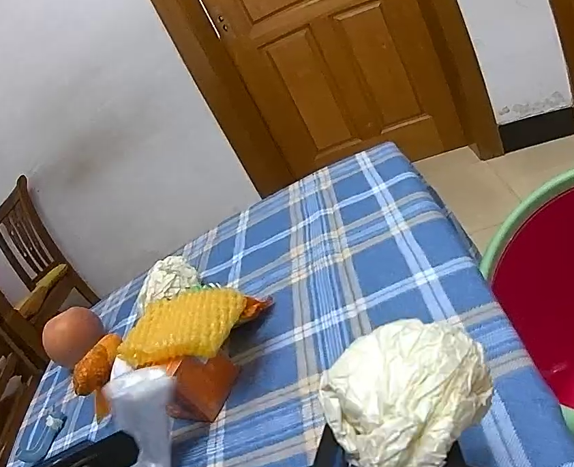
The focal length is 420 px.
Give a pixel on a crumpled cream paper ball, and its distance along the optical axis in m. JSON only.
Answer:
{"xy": [405, 396], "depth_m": 0.091}

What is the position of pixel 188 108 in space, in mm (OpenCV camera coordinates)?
(-401, -501, 1581)

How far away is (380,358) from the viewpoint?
0.10m

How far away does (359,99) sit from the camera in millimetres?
1723

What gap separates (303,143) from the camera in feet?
6.08

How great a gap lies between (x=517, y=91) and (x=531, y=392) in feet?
5.21

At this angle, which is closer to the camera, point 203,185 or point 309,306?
point 309,306

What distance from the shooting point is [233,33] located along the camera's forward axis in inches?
64.74

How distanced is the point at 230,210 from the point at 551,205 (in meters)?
1.57

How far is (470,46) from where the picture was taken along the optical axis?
4.379ft

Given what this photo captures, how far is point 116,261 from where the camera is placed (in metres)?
1.95

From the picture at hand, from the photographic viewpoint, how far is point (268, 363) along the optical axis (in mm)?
261

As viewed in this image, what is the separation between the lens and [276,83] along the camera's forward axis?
1.74 metres

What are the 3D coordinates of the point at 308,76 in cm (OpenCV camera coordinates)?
(6.0, -67.1, 170.8)

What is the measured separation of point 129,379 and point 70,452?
0.208 feet

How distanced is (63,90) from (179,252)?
58.09 inches

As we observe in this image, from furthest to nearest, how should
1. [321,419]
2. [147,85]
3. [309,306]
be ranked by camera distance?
[147,85] > [309,306] > [321,419]

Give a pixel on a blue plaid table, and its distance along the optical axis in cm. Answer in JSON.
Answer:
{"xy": [358, 266], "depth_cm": 29.5}

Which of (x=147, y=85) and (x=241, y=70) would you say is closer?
(x=147, y=85)
